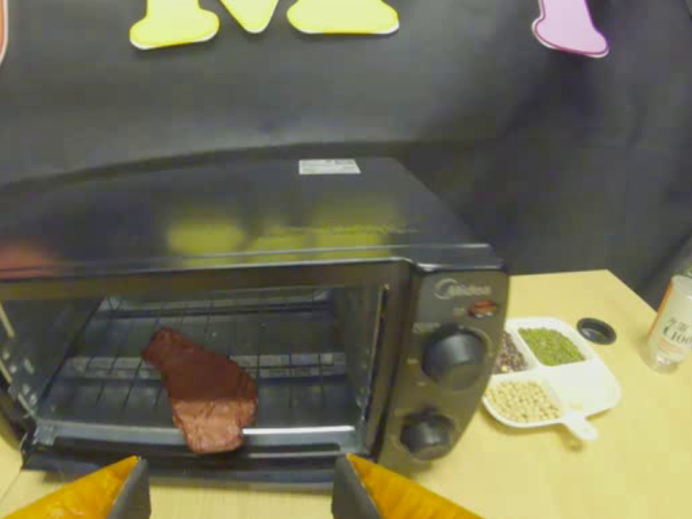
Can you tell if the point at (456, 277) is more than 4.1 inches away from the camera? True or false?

True

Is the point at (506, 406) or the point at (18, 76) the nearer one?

The point at (506, 406)

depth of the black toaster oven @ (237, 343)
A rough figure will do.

Approximately 14 inches

